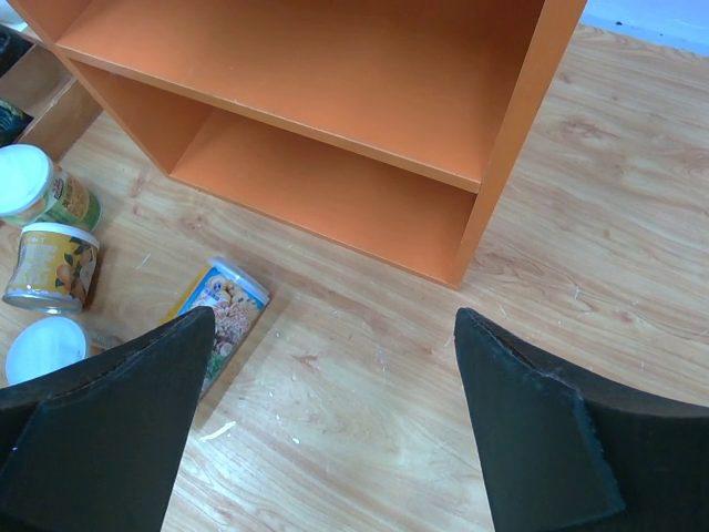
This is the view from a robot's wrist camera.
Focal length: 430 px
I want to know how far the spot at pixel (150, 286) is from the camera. Approximately 44.3 cm.
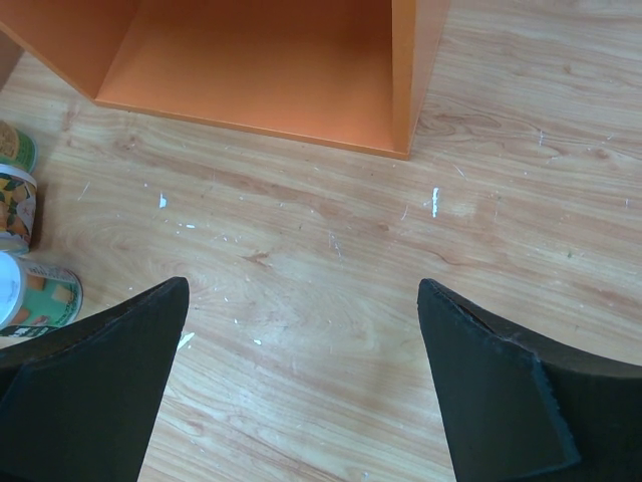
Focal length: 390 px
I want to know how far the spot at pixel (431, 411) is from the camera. Approximately 28.3 cm.
